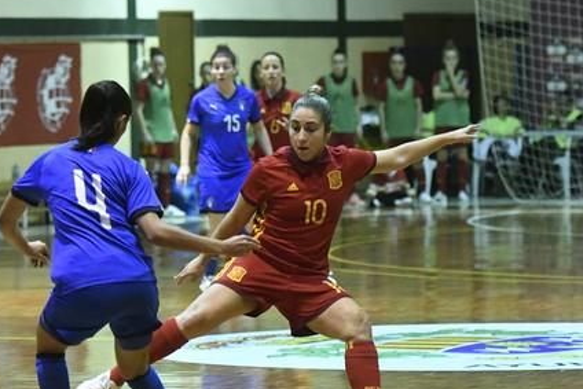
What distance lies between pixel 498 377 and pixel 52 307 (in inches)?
156

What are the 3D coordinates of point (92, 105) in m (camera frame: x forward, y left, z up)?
(8.03, 0.85, 0.38)

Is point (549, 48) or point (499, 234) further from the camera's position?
point (549, 48)

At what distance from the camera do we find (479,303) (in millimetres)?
15226

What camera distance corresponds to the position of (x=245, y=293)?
9342 mm

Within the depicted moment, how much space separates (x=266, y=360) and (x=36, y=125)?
50.5 feet

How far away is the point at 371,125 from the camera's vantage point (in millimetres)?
30779

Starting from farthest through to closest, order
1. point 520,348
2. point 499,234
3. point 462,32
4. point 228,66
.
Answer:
point 462,32 > point 499,234 > point 228,66 > point 520,348

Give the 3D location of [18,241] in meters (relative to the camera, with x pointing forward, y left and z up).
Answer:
(8.36, 1.21, -0.21)

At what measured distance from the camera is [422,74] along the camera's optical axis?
3279 centimetres

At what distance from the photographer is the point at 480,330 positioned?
44.3 ft

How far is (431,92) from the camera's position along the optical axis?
33226 millimetres

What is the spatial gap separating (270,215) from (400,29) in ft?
80.5

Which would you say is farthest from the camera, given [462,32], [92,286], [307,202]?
[462,32]

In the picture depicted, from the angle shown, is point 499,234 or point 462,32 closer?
point 499,234

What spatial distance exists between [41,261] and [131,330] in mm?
732

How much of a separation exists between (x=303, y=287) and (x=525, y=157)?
67.3 feet

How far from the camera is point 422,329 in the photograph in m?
13.7

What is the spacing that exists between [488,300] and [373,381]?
6366 mm

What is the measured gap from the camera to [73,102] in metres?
27.8

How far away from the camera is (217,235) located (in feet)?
30.1

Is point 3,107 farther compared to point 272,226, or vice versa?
point 3,107

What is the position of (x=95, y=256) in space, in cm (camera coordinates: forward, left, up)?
(783, 82, -26)
